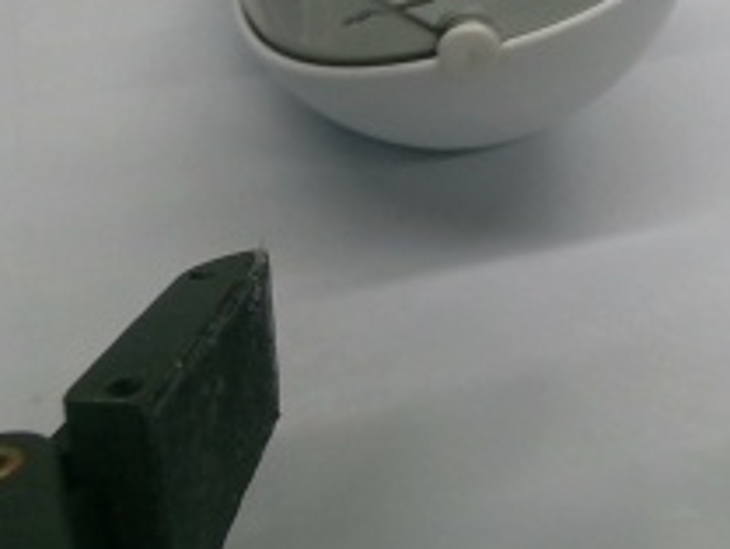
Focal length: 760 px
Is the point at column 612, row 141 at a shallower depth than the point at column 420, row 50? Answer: no
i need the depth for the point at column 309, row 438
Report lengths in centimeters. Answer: approximately 13.3 centimetres
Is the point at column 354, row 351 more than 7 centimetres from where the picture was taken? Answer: yes
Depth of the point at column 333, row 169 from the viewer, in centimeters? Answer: approximately 16.3 centimetres
